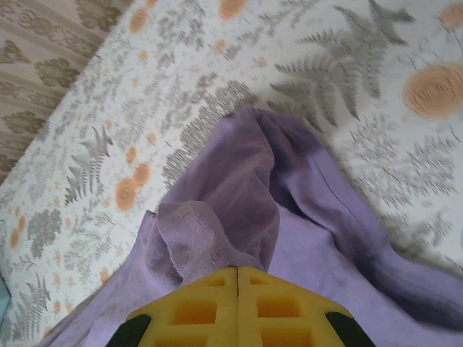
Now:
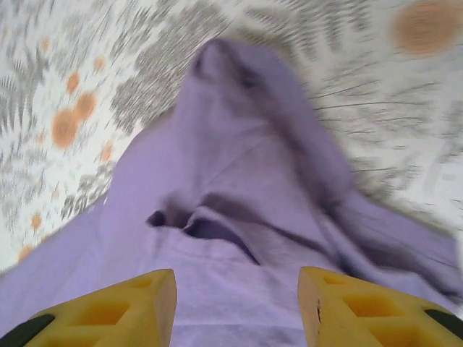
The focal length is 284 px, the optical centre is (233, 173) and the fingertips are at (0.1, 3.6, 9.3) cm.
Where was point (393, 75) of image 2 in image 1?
[411, 137]
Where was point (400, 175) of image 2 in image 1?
[431, 230]
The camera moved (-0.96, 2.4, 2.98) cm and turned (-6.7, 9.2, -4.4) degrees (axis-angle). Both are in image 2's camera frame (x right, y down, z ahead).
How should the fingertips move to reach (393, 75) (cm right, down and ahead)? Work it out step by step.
Same point in image 1: (411, 137)
Lens distortion: small
Corrected for the turn = (411, 137) rotated by (6.7, -9.2, 4.4) degrees = (359, 118)
Parallax in y = 118 - 75 = 43 px
Pixels from centre = 118 - 173 = -55 px
Depth = (focal length * move down - pixels from centre * move ahead) / parallax = (284 * 2.4 - (-55) * 2.98) / 43 = (681.6 - (-163.9)) / 43 = 845.5 / 43 = 19.7 cm
Right of the camera = (x - centre x) * depth / focal length = (393 - 233) * 19.7 / 284 = 11.1 cm
Down from the camera = (y - centre y) * depth / focal length = (75 - 173) * 19.7 / 284 = -6.8 cm
From the fingertips = (right, down, depth) - fingertips = (11.1, -6.8, 19.7) - (0.1, 3.6, 9.3) = (11.0, -10.4, 10.4) cm
Between the fingers? no
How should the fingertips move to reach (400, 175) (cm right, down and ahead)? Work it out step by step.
Same point in image 1: (431, 230)
Lens distortion: small
Corrected for the turn = (431, 230) rotated by (6.7, -9.2, 4.4) degrees = (364, 204)
Parallax in x = 364 - 400 = -36 px
Pixels from centre = 364 - 233 = 131 px
Depth = (focal length * move right - pixels from centre * move ahead) / parallax = (284 * (-0.96) - 131 * 2.98) / (-36) = (-272.64 - 390.38) / (-36) = -663.02 / (-36) = 18.4 cm
Right of the camera ~ 11.0 cm
Down from the camera ~ 0.1 cm
From the fingertips = (right, down, depth) - fingertips = (11.0, 0.1, 18.4) - (0.1, 3.6, 9.3) = (10.9, -3.5, 9.1) cm
Between the fingers? no
